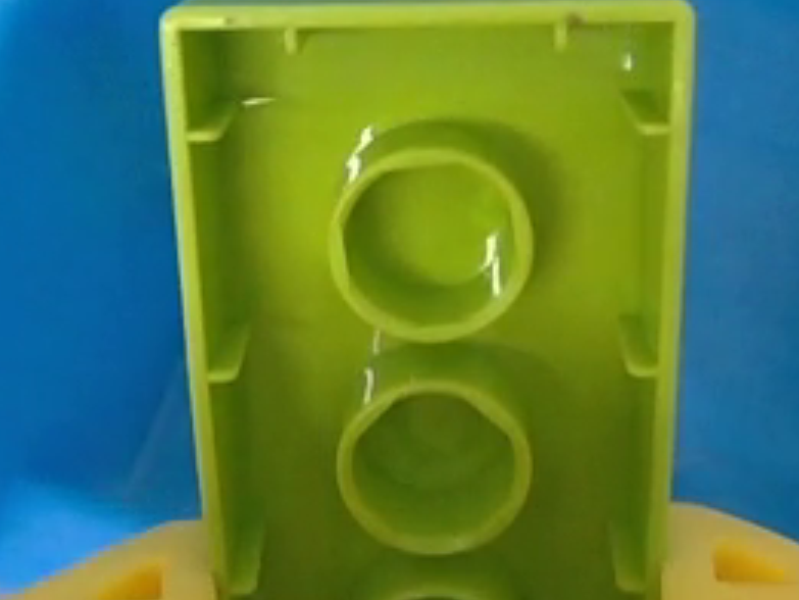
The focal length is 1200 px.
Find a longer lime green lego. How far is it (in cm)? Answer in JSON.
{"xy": [433, 182], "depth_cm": 7.7}
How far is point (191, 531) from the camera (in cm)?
8.8
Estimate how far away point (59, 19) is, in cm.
14.5
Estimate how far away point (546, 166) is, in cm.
7.8
